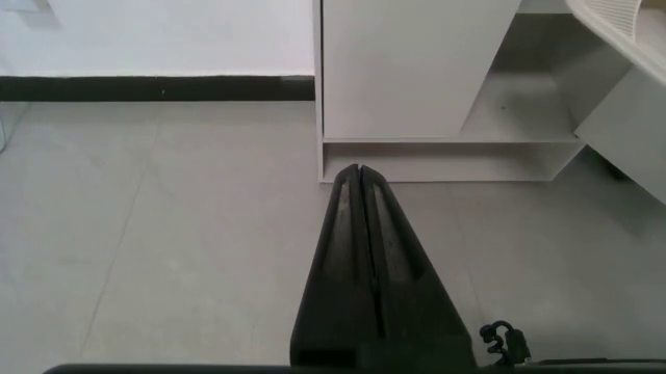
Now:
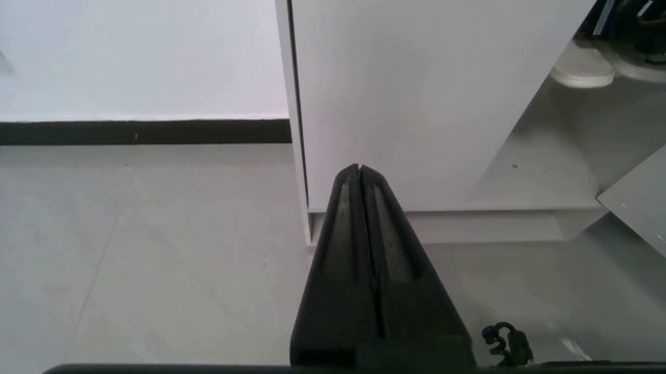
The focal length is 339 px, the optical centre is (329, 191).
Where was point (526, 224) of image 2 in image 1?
[513, 166]
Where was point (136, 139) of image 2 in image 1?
[163, 95]
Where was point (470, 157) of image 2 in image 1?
[463, 83]
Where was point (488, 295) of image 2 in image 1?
[480, 223]
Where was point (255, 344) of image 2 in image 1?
[277, 261]
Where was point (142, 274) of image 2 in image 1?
[174, 206]
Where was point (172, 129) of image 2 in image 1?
[196, 85]
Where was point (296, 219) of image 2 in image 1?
[309, 162]
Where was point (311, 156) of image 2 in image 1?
[331, 80]
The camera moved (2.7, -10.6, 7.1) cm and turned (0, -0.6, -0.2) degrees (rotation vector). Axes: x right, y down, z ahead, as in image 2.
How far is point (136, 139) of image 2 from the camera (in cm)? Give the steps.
Same point in image 1: (163, 95)
Lens distortion: small
Without the rotation = (163, 95) rotated by (0, 0.6, 0.2) degrees = (168, 95)
Disparity in y = 95 − 139 = -44 px
Pixels from centre = 95 − 191 = -96 px
Depth = (focal length × move down − pixels from centre × move ahead) ÷ disparity = (339 × (-10.6) − (-96) × 7.1) ÷ (-44) = (-3593.4 − (-681.6)) ÷ (-44) = -2911.8 ÷ (-44) = 66.2 cm
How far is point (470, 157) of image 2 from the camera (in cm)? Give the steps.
Same point in image 1: (463, 83)
Lens distortion: small
Without the rotation = (463, 83) rotated by (0, 0.6, 0.2) degrees = (468, 83)
Disparity in y = 83 − 157 = -74 px
Pixels from centre = 83 − 191 = -108 px
Depth = (focal length × move down − pixels from centre × move ahead) ÷ disparity = (339 × (-10.6) − (-108) × 7.1) ÷ (-74) = (-3593.4 − (-766.8)) ÷ (-74) = -2826.6 ÷ (-74) = 38.2 cm
